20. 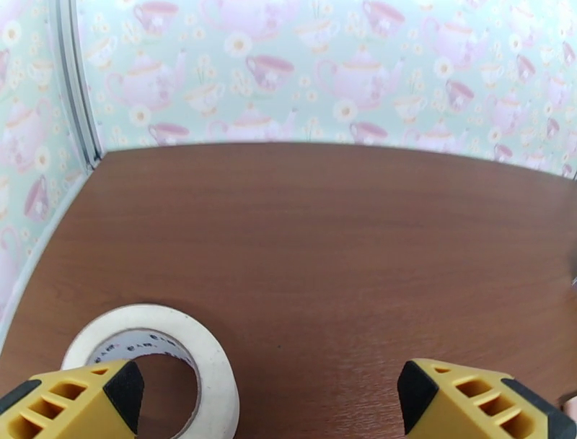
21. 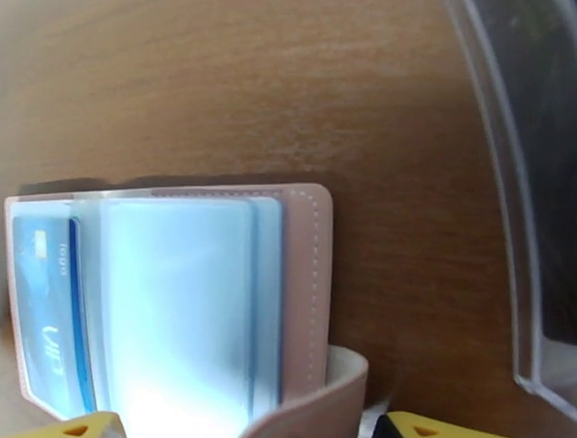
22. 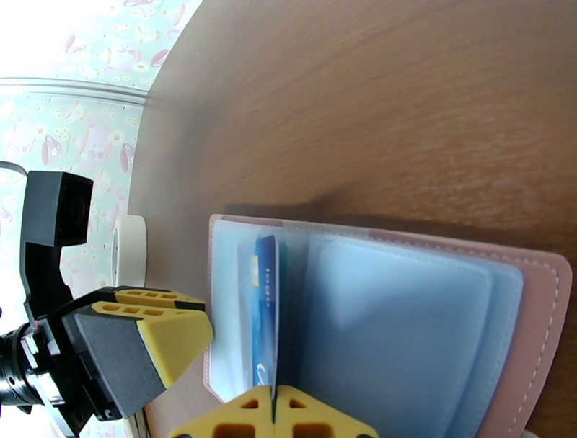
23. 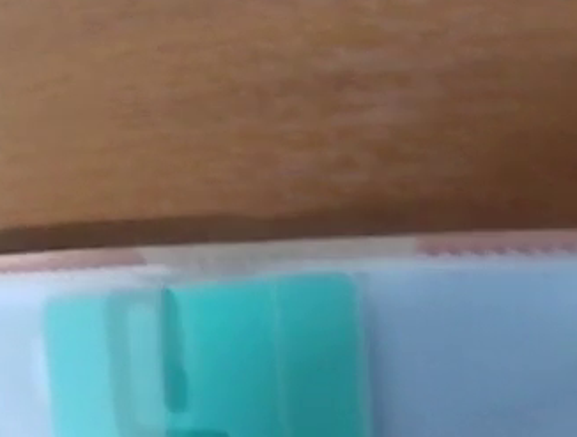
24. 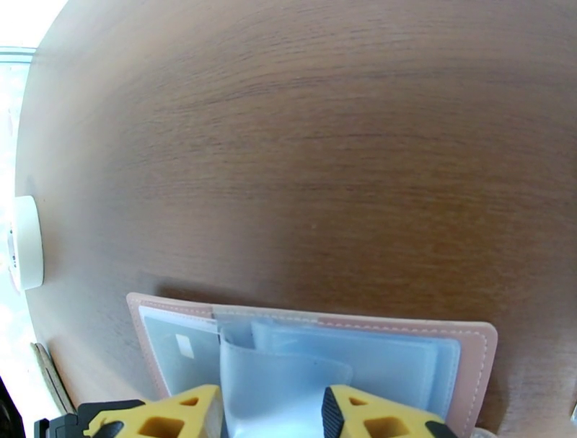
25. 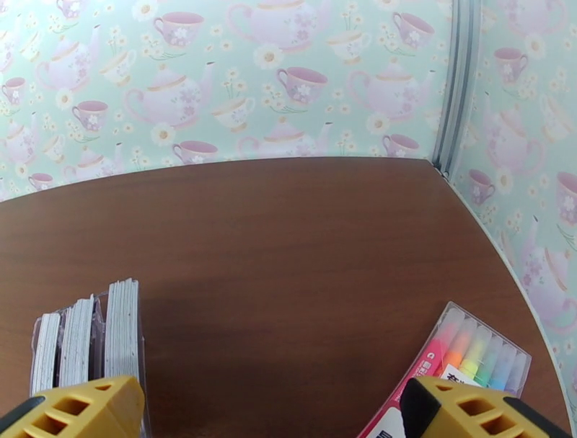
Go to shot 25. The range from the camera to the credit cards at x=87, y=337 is 137 millimeters.
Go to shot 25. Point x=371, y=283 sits 246 millimeters from the camera.
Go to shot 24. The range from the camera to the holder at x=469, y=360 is 74 millimeters.
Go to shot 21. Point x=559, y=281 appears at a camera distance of 79 millimeters.
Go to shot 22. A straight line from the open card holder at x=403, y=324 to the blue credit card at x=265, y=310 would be 44 millimeters long.
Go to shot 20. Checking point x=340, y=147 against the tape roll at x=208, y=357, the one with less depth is the tape roll at x=208, y=357.
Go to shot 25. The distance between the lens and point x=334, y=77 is 371 millimeters.
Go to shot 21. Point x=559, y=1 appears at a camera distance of 74 millimeters.
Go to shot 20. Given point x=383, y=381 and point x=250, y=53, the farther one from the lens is point x=250, y=53.
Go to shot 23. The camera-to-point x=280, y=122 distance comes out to 115 millimeters.
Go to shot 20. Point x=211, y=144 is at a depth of 404 millimeters.
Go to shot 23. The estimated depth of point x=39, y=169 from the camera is 134 millimeters.
